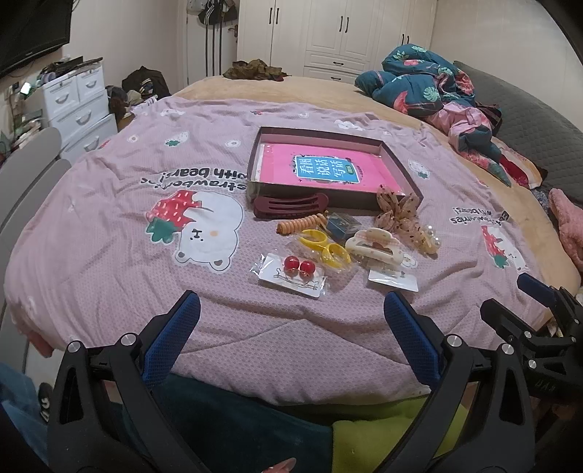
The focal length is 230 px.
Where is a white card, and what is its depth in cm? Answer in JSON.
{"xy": [272, 271], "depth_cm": 24.8}
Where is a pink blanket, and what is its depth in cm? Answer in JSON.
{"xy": [126, 234], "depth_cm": 26.0}
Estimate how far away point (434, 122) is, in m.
0.917
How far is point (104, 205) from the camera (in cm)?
29.1
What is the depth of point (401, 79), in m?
0.963
